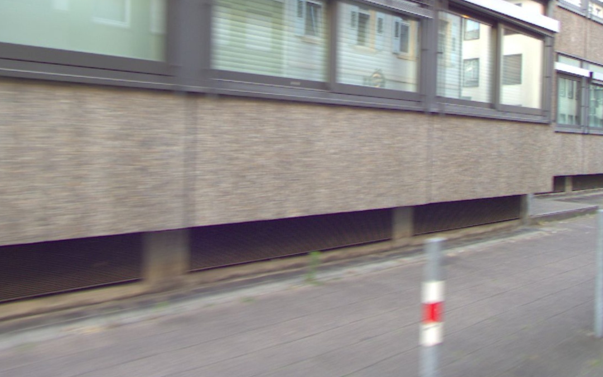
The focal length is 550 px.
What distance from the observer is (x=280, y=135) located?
519cm

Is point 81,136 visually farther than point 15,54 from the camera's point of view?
Yes

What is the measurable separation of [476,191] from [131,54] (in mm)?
5190

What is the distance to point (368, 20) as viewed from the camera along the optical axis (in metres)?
6.26

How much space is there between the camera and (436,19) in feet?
22.3

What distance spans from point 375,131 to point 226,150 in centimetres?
206

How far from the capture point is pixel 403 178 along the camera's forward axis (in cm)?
653

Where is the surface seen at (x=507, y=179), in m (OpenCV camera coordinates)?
(2.98, -0.14, 8.17)

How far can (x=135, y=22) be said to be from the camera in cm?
431

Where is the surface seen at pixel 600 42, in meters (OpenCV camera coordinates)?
(8.34, -3.95, 15.60)

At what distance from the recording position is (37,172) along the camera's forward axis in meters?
3.70

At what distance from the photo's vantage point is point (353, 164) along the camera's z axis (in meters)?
5.90

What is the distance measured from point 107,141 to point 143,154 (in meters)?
0.31

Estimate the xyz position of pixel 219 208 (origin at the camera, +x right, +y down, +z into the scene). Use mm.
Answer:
(-710, 160, 4765)

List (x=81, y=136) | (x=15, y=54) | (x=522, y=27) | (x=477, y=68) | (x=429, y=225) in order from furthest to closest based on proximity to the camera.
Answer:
(x=477, y=68), (x=522, y=27), (x=429, y=225), (x=81, y=136), (x=15, y=54)

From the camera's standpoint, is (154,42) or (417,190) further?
(417,190)

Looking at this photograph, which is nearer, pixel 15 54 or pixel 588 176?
pixel 15 54

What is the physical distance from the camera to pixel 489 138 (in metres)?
7.83

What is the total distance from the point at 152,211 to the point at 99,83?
1028 mm

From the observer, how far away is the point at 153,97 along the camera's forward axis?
4247 millimetres

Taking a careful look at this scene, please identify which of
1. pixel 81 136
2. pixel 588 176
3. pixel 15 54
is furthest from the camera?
pixel 588 176

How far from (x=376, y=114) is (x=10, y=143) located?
3.75 m

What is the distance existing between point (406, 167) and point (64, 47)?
409 cm
